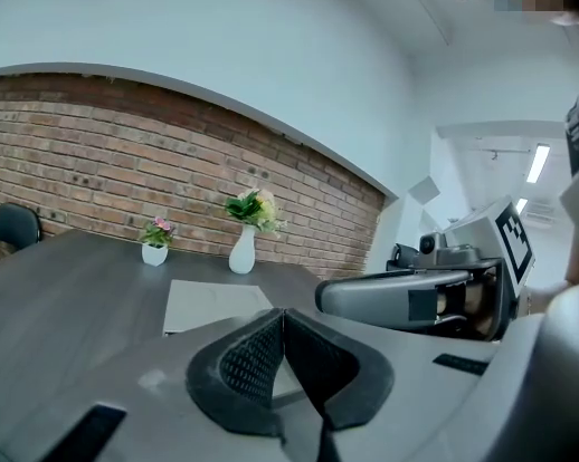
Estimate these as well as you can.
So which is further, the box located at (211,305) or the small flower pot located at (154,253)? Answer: The small flower pot
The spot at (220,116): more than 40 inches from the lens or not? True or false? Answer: False
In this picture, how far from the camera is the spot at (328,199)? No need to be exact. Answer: Around 40 inches
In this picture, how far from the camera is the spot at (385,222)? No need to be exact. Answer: Around 51 inches
